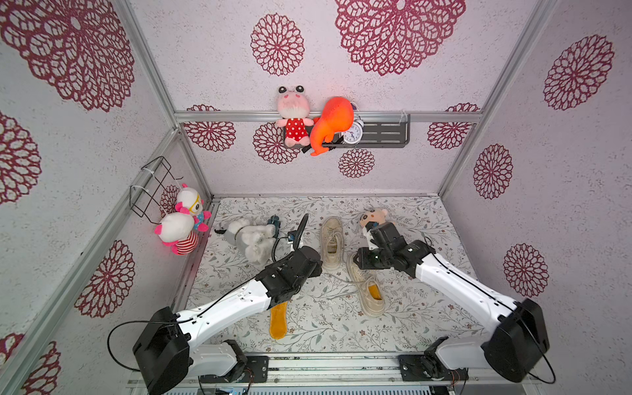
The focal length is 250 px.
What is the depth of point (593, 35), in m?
0.59
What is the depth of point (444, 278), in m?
0.51
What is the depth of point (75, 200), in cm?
57.6
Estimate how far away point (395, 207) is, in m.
1.20
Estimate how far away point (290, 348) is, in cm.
79.7
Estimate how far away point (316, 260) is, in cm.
60.6
